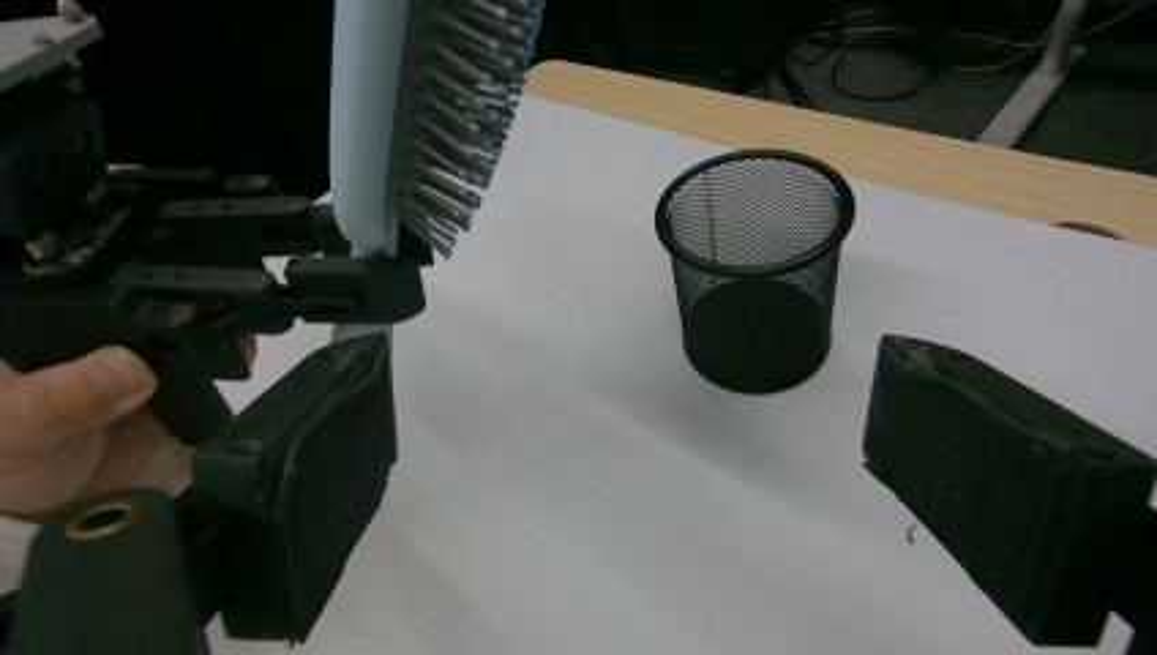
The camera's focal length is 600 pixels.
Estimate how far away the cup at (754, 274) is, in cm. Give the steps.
True size: about 12.7 cm
Edges: (754, 151), (754, 391)
Size in pixels = 391 - 151 = 240 px
Depth = focal length * true size / size in pixels = 600 * 12.7 / 240 = 31.8 cm
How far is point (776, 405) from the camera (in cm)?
31.8
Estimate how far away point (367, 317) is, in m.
0.192
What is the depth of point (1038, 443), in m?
0.065
